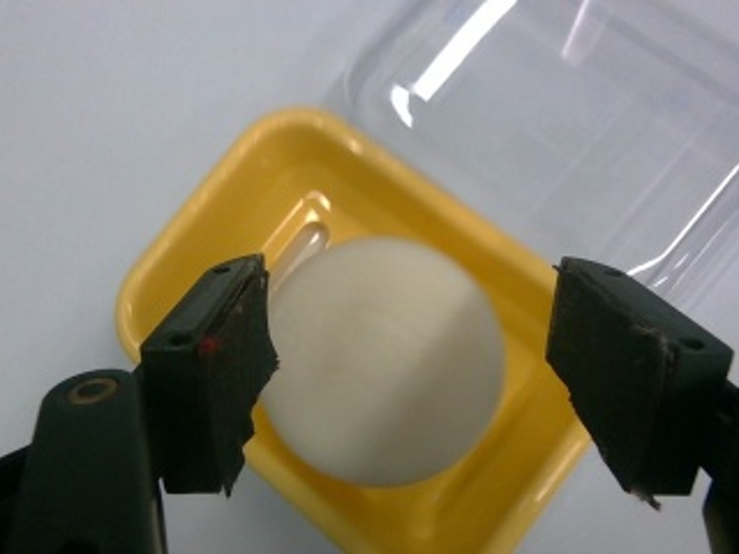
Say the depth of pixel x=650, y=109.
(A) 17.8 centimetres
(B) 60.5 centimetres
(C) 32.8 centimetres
(A)
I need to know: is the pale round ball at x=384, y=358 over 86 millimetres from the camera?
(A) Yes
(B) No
(A)
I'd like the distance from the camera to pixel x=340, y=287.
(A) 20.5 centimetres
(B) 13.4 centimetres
(B)
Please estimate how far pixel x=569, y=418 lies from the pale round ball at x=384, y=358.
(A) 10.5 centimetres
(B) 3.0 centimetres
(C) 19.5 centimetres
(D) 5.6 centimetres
(D)
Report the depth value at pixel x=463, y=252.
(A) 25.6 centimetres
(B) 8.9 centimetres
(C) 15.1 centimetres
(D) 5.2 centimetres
(C)
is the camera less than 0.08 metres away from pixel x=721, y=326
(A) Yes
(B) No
(B)
